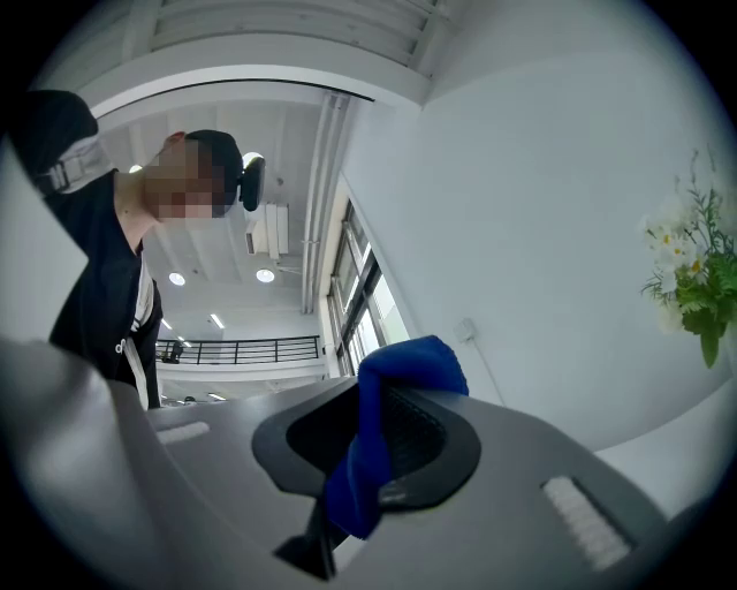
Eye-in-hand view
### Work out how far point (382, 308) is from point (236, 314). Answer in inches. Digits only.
202.2

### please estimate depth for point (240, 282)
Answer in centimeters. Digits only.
464.8

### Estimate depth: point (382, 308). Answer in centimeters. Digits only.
208.0

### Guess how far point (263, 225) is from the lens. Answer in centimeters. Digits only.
364.0

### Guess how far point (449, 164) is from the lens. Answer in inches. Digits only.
26.9

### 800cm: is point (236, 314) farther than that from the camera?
no

